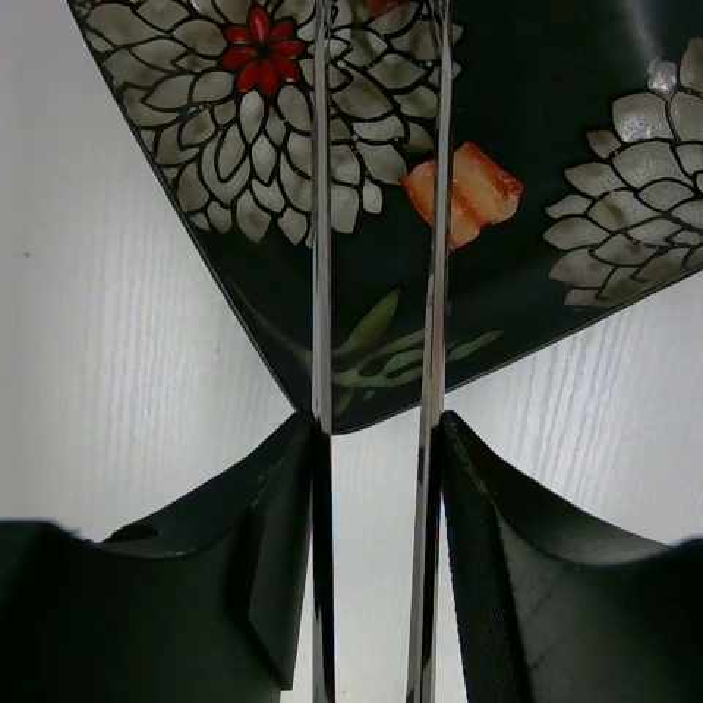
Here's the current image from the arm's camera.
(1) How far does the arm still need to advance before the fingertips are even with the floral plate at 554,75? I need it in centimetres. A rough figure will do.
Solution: 13 centimetres.
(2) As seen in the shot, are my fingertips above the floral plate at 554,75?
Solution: No.
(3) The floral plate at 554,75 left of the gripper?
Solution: No.
